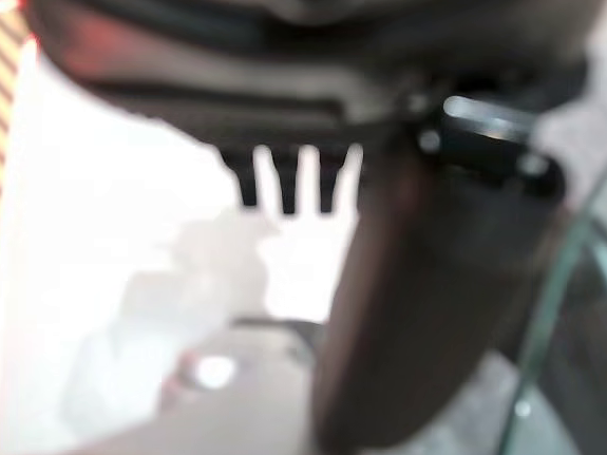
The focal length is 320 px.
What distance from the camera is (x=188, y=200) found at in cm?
55.2

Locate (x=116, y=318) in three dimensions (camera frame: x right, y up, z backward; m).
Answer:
(-0.299, -0.146, -0.513)

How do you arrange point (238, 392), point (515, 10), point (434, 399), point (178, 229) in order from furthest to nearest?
point (178, 229)
point (238, 392)
point (434, 399)
point (515, 10)

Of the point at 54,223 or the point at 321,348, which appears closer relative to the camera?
the point at 321,348

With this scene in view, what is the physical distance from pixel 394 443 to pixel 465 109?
83 mm

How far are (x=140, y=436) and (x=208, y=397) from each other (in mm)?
30

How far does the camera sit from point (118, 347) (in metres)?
0.502

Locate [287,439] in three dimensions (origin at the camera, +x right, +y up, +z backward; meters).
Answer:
(-0.005, -0.062, -0.090)

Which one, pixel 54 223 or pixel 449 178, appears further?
pixel 54 223

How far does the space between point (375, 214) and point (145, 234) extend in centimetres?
55.6

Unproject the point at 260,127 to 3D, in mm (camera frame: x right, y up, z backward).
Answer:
(-9, 21, -68)

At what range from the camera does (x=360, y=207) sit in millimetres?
68

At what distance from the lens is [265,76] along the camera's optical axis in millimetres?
50

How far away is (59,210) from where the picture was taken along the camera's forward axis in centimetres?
55.7

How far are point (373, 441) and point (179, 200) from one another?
0.533 m

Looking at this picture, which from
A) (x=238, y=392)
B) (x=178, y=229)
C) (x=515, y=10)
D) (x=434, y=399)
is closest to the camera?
(x=515, y=10)

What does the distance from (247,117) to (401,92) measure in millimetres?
29

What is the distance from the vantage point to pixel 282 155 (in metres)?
0.141

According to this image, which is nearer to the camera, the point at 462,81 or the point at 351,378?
the point at 462,81

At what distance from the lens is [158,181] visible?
22.02 inches

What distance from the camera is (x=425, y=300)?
57mm

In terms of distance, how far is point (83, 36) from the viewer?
0.151ft

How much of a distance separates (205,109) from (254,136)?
1.5cm
